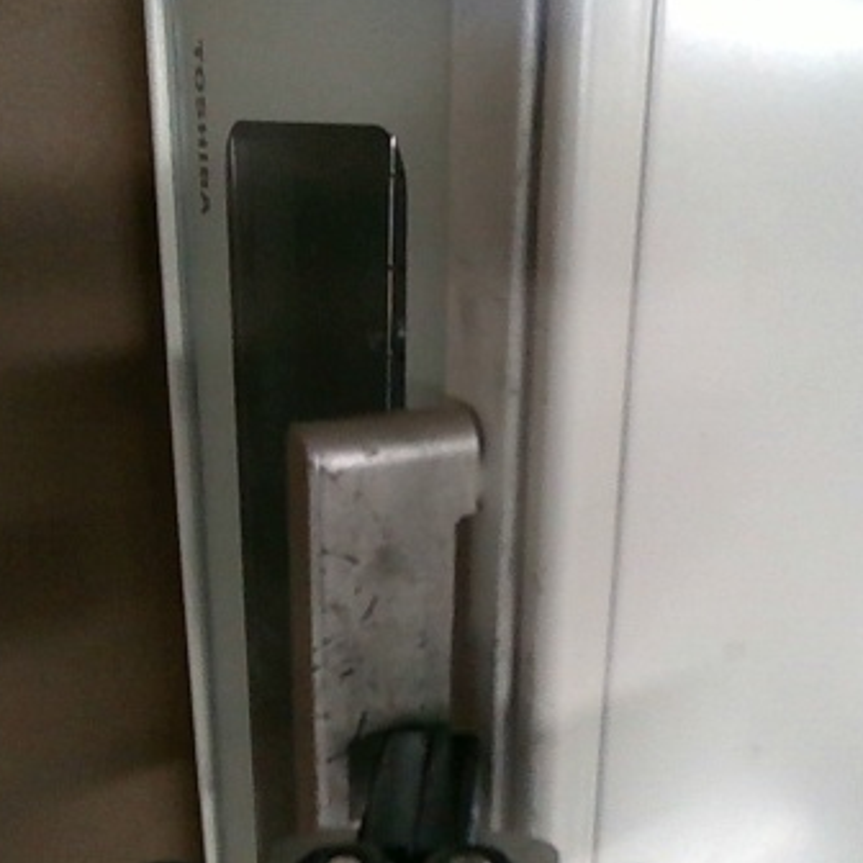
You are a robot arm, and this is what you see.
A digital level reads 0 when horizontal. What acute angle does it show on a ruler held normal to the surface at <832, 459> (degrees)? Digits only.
89
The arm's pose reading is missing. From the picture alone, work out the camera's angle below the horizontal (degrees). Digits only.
55
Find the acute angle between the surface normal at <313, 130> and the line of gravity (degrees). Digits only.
88
